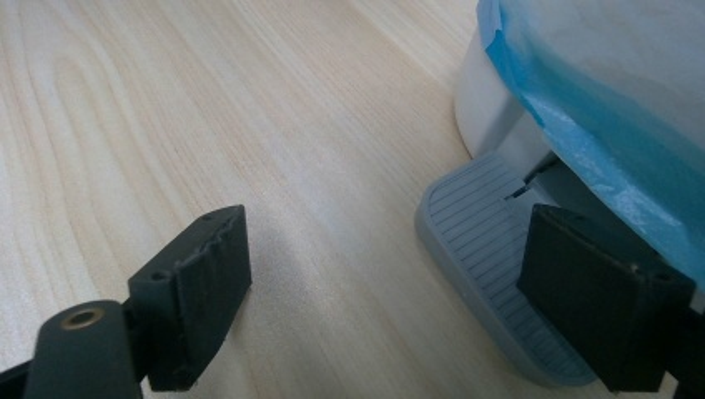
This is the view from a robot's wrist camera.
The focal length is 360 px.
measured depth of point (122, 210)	11.2cm
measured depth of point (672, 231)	7.2cm
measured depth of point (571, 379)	8.2cm
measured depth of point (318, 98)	14.6cm
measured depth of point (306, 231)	11.7cm
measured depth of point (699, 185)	6.6cm
